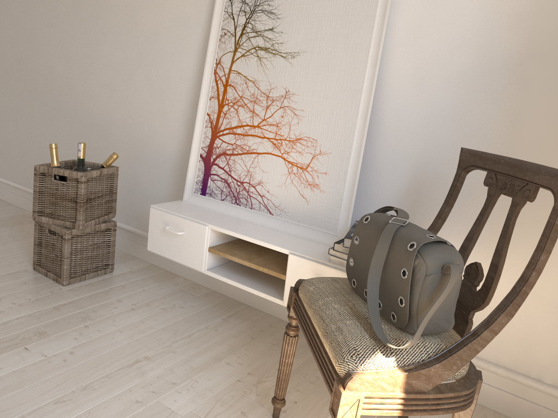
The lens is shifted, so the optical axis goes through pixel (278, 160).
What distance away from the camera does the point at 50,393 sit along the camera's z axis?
1489 mm

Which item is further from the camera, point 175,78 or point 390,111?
point 175,78

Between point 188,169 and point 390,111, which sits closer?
point 390,111

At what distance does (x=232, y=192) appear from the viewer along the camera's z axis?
2.09 metres

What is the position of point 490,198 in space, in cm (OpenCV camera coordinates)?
(57, 10, 129)

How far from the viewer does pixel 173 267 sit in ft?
8.28

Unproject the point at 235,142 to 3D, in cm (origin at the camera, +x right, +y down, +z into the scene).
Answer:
(-19, -8, 210)

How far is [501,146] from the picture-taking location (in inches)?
63.0

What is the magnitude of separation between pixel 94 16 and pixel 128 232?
1272 millimetres

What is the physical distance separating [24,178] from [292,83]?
2351mm

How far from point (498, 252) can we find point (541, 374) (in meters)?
0.68

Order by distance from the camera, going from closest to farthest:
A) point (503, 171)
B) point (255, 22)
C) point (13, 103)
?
point (503, 171), point (255, 22), point (13, 103)

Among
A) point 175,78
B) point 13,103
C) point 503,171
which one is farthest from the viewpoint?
point 13,103

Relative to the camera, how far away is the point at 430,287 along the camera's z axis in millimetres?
1046

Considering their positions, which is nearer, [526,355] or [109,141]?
[526,355]

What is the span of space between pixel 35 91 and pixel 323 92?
227cm

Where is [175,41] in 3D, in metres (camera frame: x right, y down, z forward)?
(-0.52, -0.61, 2.44)

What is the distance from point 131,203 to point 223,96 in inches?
38.1

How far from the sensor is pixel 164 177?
2.55 metres

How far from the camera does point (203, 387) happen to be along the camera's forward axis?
1599 mm

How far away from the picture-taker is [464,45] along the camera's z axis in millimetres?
1650

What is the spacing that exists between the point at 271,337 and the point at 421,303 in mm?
1067

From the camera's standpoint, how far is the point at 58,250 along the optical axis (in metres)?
2.26
